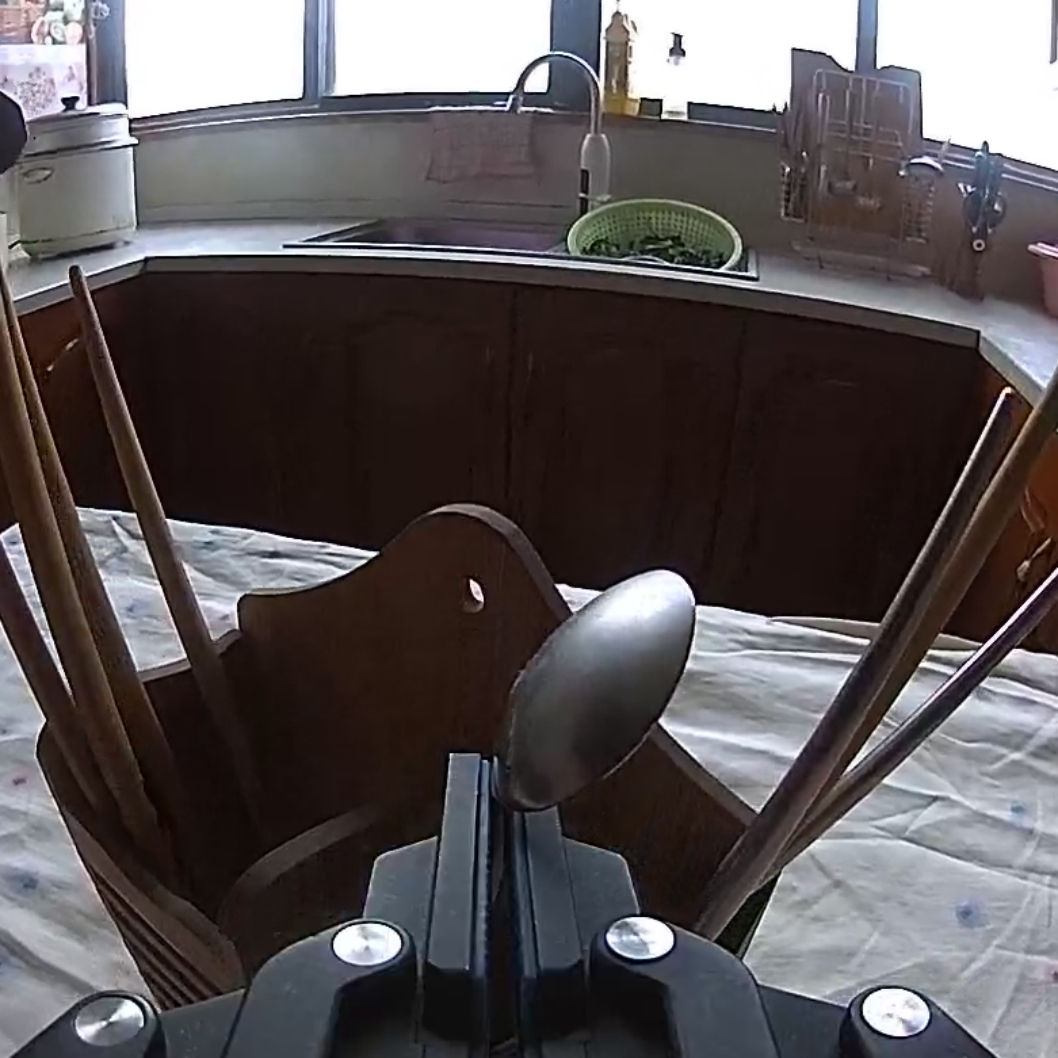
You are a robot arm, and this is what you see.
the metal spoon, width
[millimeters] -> It measures about 18mm.
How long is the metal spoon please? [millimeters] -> It comes to about 41mm.
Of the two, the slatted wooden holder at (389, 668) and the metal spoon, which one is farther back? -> My answer is the slatted wooden holder.
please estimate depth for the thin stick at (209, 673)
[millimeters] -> It's about 196mm away.
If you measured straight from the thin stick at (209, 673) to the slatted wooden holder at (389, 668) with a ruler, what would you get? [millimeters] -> Around 51mm, point to point.
